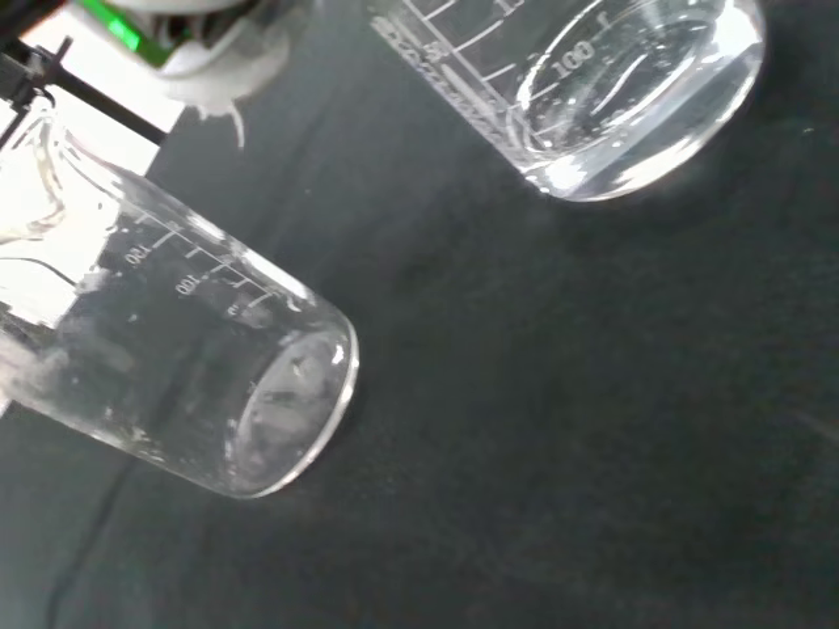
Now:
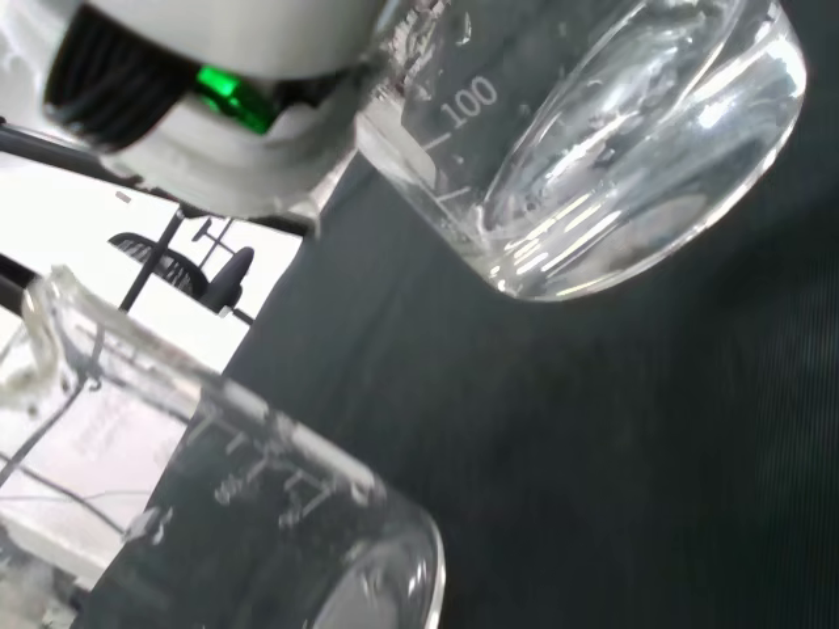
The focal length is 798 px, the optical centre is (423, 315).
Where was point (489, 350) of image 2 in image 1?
[409, 188]
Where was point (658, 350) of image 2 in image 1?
[529, 222]
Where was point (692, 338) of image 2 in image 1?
[553, 218]
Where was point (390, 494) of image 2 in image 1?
[319, 302]
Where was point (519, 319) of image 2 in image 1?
[436, 165]
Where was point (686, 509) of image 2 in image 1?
[520, 346]
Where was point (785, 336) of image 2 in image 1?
[609, 232]
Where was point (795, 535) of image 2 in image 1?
[578, 374]
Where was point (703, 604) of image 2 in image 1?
[517, 410]
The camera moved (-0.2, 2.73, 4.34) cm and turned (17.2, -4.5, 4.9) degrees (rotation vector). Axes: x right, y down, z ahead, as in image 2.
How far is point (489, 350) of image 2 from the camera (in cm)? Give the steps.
In image 1: (409, 188)
Lens distortion: small
With the camera's turn undone = (409, 188) rotated by (-17.2, 4.5, -4.9) degrees = (472, 428)
Disparity in y = 428 - 350 = 78 px
Pixels from centre = 428 - 315 = 113 px
Depth = (focal length * move down - pixels from centre * move ahead) / disparity = (798 * 2.73 - 113 * 4.34) / 78 = (2178.54 - 490.42) / 78 = 1688.12 / 78 = 21.6 cm
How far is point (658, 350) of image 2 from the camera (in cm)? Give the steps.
In image 1: (529, 222)
Lens distortion: small
With the camera's turn undone = (529, 222) rotated by (-17.2, 4.5, -4.9) degrees = (597, 452)
Disparity in y = 452 - 350 = 102 px
Pixels from centre = 452 - 315 = 137 px
Depth = (focal length * move down - pixels from centre * move ahead) / disparity = (798 * 2.73 - 137 * 4.34) / 102 = (2178.54 - 594.58) / 102 = 1583.96 / 102 = 15.5 cm
